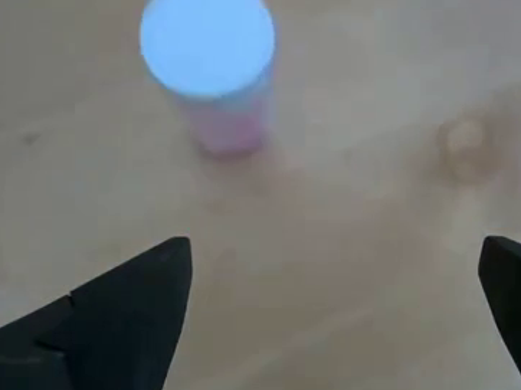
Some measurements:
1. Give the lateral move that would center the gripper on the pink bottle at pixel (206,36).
left 0.026 meters
